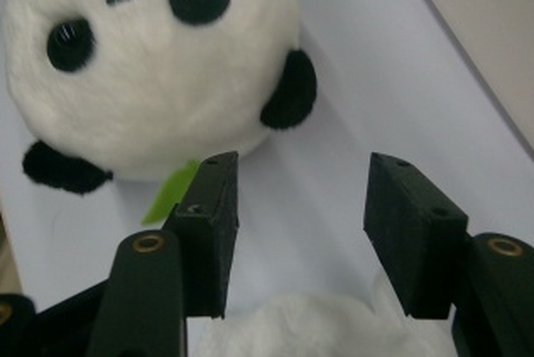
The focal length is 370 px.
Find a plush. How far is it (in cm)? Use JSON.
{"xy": [161, 70], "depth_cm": 13.5}
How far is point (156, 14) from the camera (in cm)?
13.1
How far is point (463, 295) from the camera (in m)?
0.068
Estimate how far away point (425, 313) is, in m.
0.074
